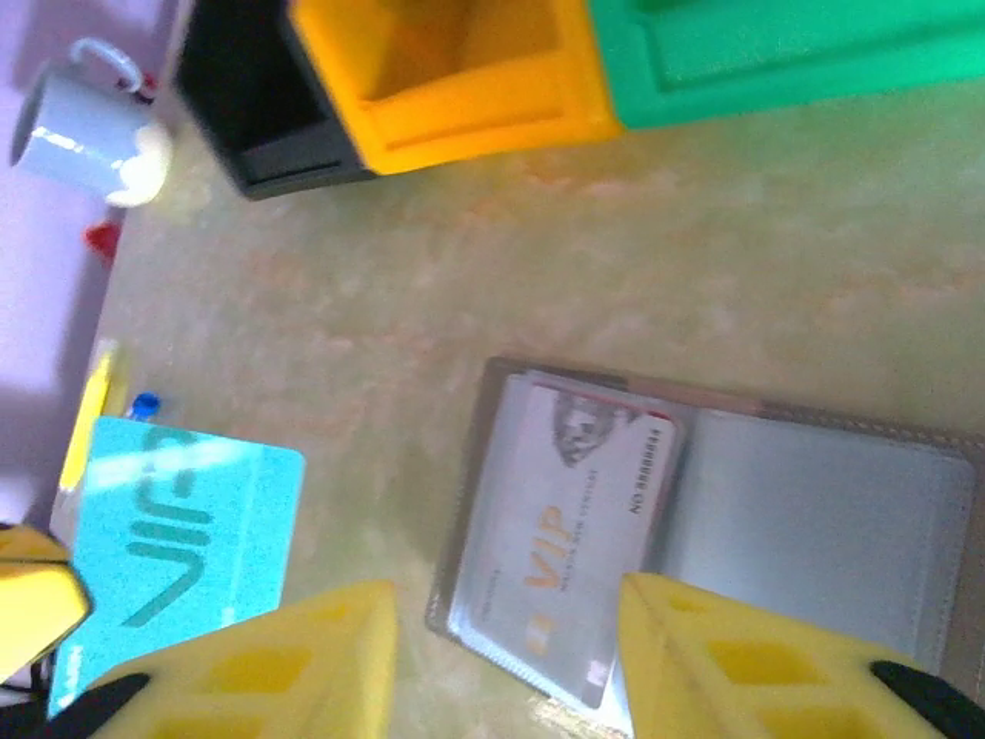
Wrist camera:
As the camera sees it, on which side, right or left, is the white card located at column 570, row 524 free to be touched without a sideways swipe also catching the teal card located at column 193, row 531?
Right
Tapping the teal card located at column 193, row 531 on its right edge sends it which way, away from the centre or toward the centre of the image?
Away from the centre
